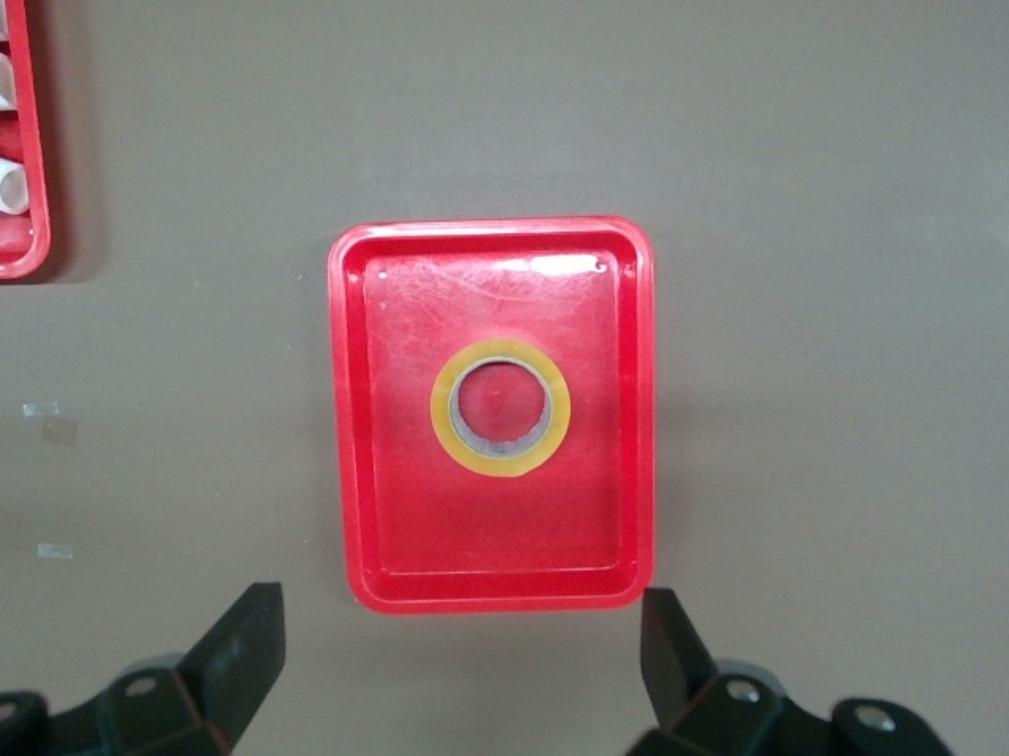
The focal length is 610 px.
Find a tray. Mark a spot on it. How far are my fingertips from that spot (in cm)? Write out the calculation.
Where the fingertips would meet: at (468, 602), depth: about 16.4 cm
Tray: at (379, 536), depth: about 54.6 cm
Ahead = object depth - fingertip depth = 54.6 - 16.4 = 38.2 cm
Right of the fingertips: about -10.5 cm
Down from the fingertips: about 8.0 cm
Distance = sqrt(ahead^2 + right^2 + down^2) = sqrt(38.2^2 + (-10.5)^2 + 8.0^2) = 40.4 cm
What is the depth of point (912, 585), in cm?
55.2
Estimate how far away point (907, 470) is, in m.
0.54
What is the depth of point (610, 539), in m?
0.55
